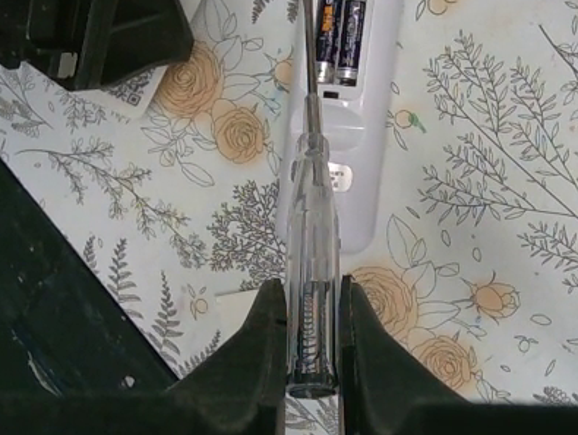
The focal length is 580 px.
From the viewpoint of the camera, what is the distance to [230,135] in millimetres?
289

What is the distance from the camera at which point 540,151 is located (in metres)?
0.241

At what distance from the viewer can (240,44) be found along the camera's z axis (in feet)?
0.930

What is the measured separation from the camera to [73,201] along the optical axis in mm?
323

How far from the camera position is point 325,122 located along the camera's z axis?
25.0 centimetres

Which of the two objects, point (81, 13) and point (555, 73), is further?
point (555, 73)

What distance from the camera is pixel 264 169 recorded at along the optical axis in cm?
28.4

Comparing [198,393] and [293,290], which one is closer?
[198,393]

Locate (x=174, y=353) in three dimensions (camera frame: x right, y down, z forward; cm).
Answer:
(-6.0, 7.2, 30.9)

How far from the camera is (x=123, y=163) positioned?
1.019 feet

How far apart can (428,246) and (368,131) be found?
6.0 cm

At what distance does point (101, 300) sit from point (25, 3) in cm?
18.1

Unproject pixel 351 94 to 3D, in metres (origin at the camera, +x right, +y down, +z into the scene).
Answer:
(0.027, -0.053, 0.247)

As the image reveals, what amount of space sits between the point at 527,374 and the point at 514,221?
69mm

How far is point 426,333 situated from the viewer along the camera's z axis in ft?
0.864

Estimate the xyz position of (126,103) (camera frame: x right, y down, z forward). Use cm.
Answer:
(-8.4, -5.9, 30.3)

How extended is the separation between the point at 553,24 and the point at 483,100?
4.2 cm

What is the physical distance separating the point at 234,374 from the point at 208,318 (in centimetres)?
21.8

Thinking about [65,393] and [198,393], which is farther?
[65,393]

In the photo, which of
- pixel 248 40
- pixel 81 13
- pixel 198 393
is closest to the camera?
pixel 198 393

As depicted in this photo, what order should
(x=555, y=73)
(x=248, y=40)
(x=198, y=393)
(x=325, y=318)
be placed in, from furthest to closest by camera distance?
(x=248, y=40)
(x=555, y=73)
(x=325, y=318)
(x=198, y=393)

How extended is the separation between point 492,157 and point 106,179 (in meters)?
0.199

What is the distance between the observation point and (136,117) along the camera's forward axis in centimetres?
30.5
